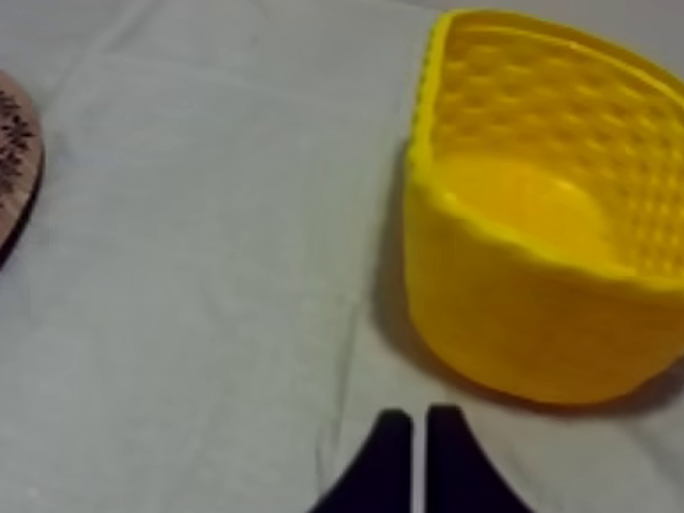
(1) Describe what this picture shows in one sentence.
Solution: A yellow plastic basket sits on a pale cloth-like surface, with the edge of a round, dark-patterned object at the left and two dark gripper fingers at the bottom.
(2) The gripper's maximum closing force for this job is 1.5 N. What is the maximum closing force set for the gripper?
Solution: 1.5 N
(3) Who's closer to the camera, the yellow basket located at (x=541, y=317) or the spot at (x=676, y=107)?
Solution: the yellow basket located at (x=541, y=317)
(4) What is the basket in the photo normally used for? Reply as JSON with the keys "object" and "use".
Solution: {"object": "basket", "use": "holding and storing small items"}
